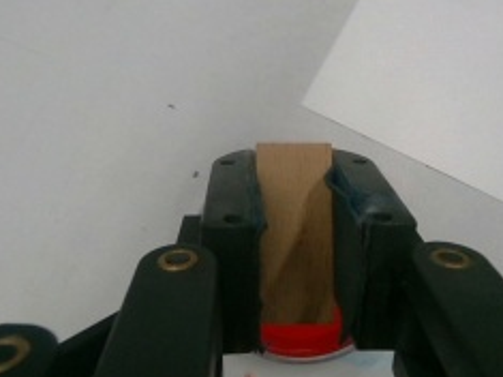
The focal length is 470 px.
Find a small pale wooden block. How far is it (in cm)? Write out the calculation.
Position in the image: (292, 163)
Edge pixels: (293, 143), (297, 321)
Span in the image = sqrt((297 - 293)**2 + (321 - 143)**2) = 178 px
Physical span ~ 3.9 cm
Distance from the camera = focal length * physical span / span in the image = 470 * 3.9 / 178 = 10.3 cm
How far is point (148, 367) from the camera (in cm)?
5.7
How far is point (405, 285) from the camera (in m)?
0.08
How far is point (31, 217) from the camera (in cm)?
19.7
